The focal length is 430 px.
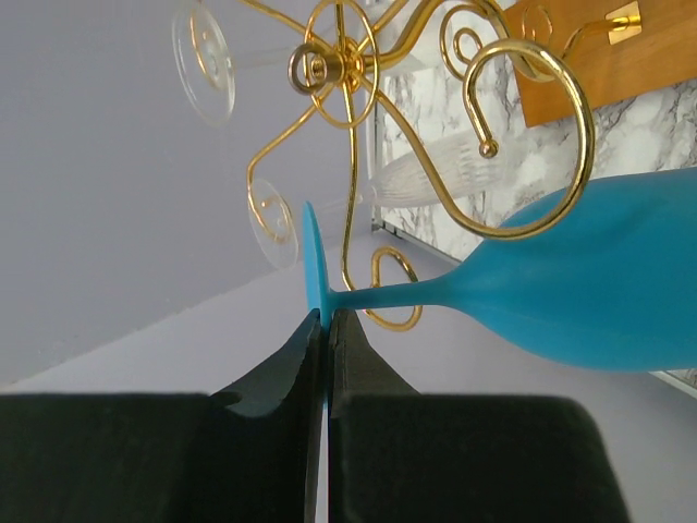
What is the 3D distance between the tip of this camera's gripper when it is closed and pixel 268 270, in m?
0.56

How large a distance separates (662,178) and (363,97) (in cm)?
56.7

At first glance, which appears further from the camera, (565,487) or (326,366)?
(326,366)

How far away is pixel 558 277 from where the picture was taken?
14.4 centimetres

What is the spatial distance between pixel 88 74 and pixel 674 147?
22.57 inches

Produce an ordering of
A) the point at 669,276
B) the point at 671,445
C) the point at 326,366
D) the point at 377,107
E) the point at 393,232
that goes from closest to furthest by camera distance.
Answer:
1. the point at 326,366
2. the point at 669,276
3. the point at 671,445
4. the point at 377,107
5. the point at 393,232

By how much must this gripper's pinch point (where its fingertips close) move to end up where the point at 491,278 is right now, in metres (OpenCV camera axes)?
(0.057, -0.015, 0.002)

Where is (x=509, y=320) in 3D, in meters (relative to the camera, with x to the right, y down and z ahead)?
(0.056, 0.019, 0.152)

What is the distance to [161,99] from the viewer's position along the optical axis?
49.8cm

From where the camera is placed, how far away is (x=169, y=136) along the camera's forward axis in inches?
20.48

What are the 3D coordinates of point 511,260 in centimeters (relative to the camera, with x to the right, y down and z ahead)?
(5.6, -0.2, 15.1)

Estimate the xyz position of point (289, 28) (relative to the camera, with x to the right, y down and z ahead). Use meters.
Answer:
(-0.083, -0.312, 0.556)

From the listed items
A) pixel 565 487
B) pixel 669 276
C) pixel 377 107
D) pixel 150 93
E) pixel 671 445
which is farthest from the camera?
pixel 377 107

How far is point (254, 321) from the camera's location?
60.1cm

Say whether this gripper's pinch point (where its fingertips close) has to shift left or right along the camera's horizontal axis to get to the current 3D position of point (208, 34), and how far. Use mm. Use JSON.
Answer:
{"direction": "left", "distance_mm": 77}

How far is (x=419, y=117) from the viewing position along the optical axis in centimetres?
59.4

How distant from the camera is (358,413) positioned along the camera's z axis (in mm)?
32

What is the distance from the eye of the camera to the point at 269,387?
81 millimetres

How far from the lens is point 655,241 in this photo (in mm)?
140

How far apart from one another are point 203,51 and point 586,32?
0.28 meters

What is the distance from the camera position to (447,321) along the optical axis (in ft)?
1.93

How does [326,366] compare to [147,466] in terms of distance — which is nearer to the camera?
[147,466]

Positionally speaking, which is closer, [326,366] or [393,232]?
[326,366]

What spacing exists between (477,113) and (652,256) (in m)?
0.07

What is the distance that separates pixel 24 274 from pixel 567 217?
557 millimetres

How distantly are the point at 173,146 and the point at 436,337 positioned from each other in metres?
0.41

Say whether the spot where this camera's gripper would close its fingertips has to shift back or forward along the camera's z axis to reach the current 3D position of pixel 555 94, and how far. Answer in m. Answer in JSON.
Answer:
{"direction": "forward", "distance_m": 0.266}
